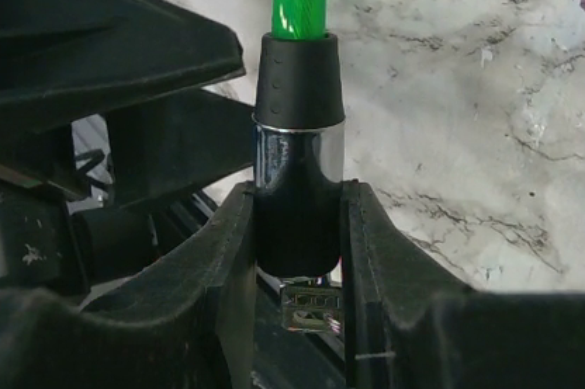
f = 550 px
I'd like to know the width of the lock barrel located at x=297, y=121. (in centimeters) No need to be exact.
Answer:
2 cm
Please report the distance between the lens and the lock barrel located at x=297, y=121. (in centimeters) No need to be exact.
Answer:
12 cm
